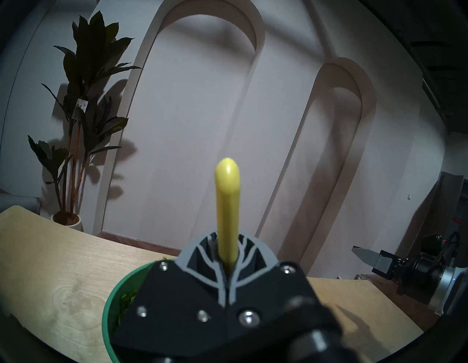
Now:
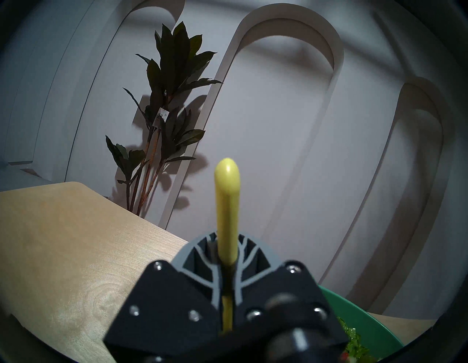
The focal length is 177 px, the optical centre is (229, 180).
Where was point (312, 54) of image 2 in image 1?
[235, 35]
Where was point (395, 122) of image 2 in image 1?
[311, 101]
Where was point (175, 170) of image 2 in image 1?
[102, 160]
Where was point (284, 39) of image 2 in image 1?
[207, 18]
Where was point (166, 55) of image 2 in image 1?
[83, 45]
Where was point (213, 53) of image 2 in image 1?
[130, 39]
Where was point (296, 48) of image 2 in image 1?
[219, 28]
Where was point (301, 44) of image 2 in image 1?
[224, 24]
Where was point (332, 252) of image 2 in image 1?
[260, 217]
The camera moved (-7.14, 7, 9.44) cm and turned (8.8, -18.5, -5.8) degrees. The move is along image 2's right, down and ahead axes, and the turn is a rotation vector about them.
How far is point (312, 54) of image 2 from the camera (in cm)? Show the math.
Same point in image 1: (235, 35)
Lens distortion: too large to triangulate
Depth ≈ 128.0 cm
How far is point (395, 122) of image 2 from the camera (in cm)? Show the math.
Same point in image 1: (311, 101)
Lens distortion: too large to triangulate
Depth ≈ 124.0 cm
